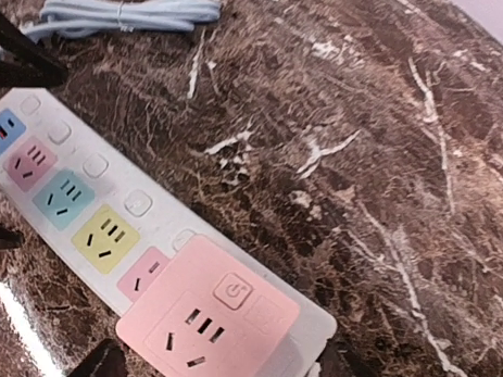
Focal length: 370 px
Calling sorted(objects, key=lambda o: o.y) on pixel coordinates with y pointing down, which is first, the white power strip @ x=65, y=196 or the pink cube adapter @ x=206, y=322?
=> the white power strip
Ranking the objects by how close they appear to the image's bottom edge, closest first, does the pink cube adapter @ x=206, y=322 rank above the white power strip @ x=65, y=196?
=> yes
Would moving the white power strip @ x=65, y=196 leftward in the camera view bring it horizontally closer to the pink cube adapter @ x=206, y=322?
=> no
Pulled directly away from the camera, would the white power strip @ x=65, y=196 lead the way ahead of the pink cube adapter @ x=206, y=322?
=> yes
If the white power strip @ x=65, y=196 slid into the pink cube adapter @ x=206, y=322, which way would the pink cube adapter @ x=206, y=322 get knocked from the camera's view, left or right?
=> right
